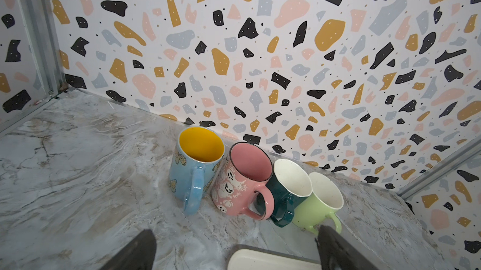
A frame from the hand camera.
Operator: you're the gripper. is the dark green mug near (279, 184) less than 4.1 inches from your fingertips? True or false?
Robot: false
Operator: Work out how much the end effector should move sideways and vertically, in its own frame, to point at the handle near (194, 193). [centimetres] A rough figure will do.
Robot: left 6, down 10
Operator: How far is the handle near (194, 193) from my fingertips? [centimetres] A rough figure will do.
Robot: 19
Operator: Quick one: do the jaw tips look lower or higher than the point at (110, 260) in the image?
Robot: higher
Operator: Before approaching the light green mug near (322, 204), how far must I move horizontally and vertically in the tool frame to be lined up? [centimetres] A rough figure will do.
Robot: right 17, down 18
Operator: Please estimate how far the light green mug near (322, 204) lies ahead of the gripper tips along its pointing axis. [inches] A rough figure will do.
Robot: 8
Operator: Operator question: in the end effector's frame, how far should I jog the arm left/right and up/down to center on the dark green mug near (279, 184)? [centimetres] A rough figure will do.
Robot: right 8, down 13
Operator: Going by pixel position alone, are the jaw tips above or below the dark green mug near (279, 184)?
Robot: below
